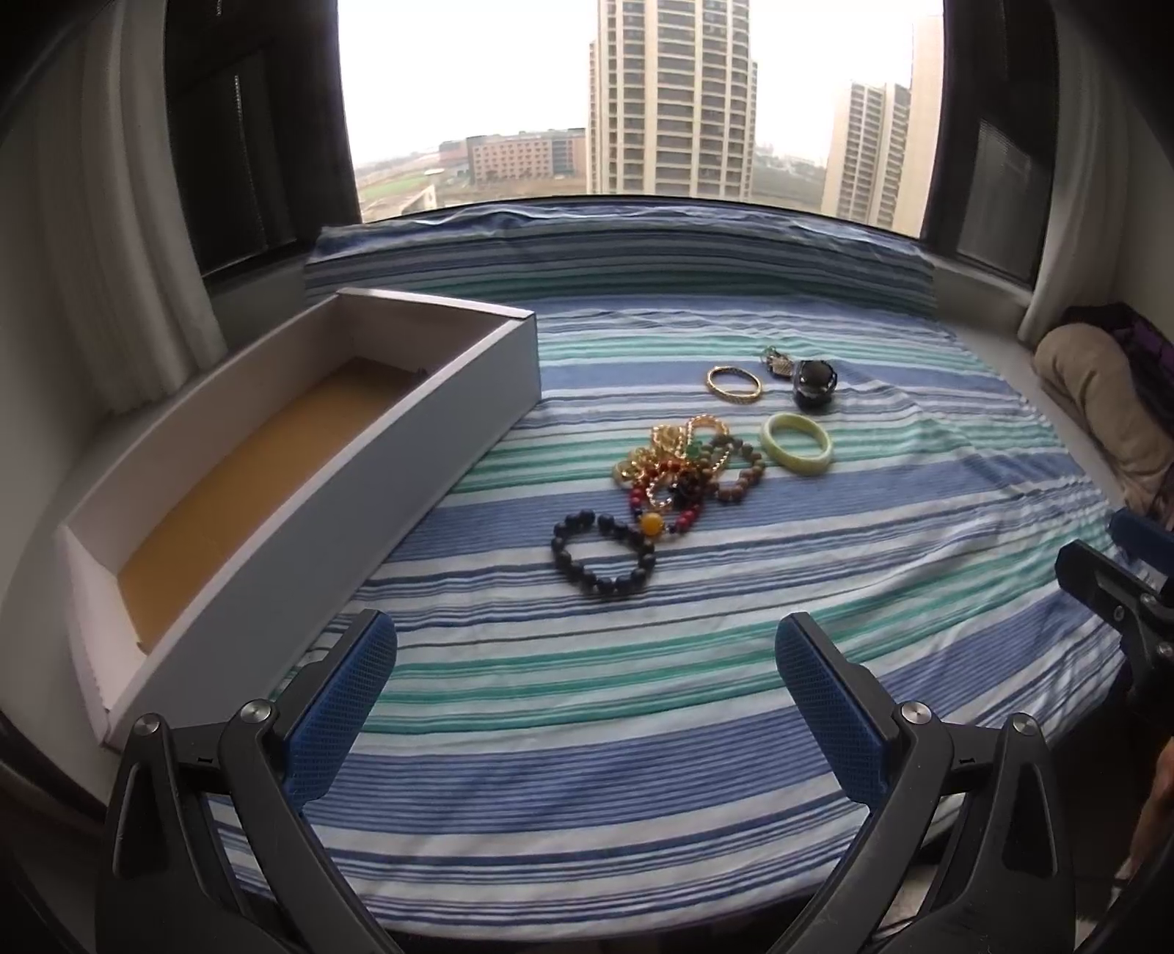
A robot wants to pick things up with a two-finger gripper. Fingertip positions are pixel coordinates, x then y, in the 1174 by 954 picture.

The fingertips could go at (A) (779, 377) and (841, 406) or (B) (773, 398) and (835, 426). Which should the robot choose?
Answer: A

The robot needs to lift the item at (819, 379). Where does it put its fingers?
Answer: [[784, 379], [836, 404]]

